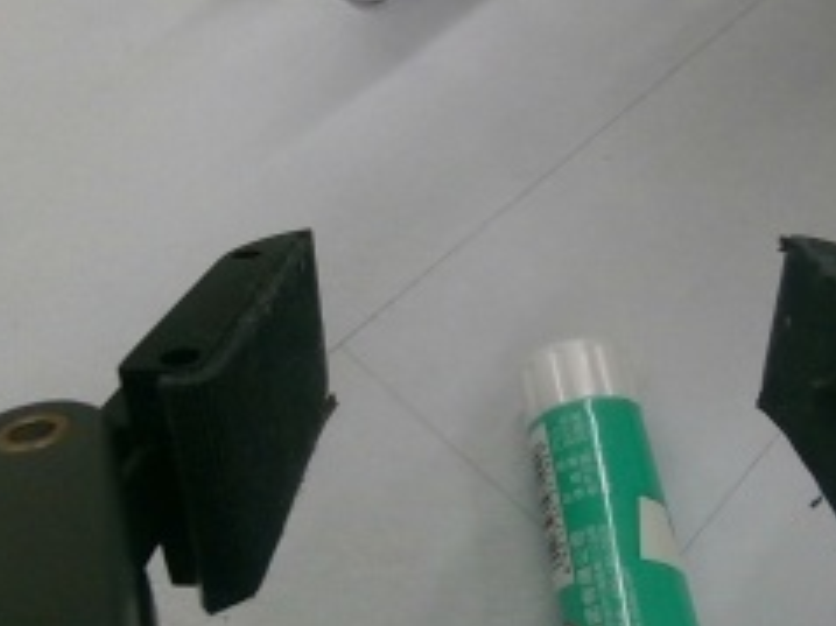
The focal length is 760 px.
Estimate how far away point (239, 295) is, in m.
0.09
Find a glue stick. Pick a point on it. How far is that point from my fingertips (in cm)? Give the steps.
Where the fingertips would meet: pixel (530, 327), depth ≈ 10.8 cm
Glue stick: pixel (620, 571), depth ≈ 13.6 cm
Forward = object depth - fingertip depth = 13.6 - 10.8 = 2.8 cm
Right of the fingertips ≈ 1.8 cm
Down from the fingertips ≈ 4.3 cm
Total distance = √(forward² + right² + down²) = √(2.8² + 1.8² + 4.3²) = 5.4 cm
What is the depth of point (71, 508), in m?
0.07
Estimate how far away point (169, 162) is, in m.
0.22
